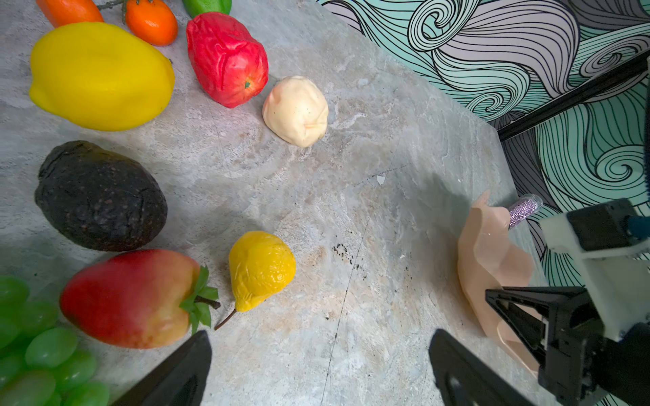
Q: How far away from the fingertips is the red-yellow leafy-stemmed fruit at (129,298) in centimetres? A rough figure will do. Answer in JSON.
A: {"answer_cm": 11}
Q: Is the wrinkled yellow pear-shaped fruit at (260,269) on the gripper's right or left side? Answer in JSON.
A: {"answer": "left"}
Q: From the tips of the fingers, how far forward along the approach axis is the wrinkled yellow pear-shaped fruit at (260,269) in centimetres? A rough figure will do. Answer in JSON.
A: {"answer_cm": 7}
